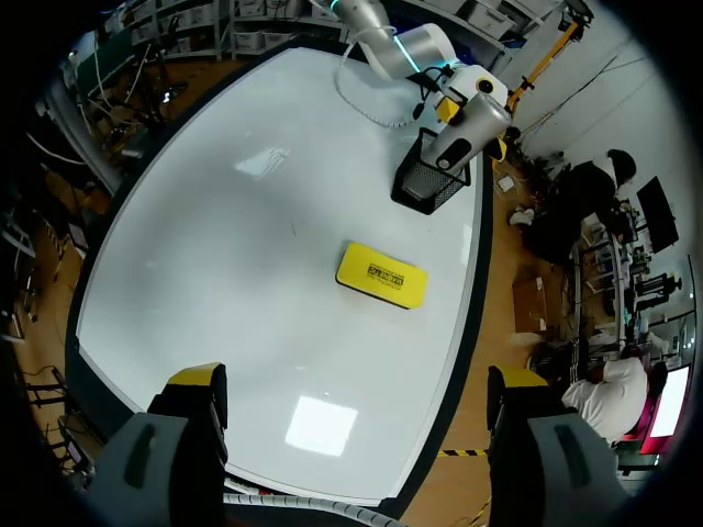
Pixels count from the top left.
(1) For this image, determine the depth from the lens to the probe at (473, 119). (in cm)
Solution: approximately 18.2 cm
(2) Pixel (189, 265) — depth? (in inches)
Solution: approximately 9.5 in
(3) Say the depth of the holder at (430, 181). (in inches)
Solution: approximately 10.7 in
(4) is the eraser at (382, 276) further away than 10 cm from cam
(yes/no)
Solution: yes
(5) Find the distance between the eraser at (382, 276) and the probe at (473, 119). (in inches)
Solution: approximately 8.2 in
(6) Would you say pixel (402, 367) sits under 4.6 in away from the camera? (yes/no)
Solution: no
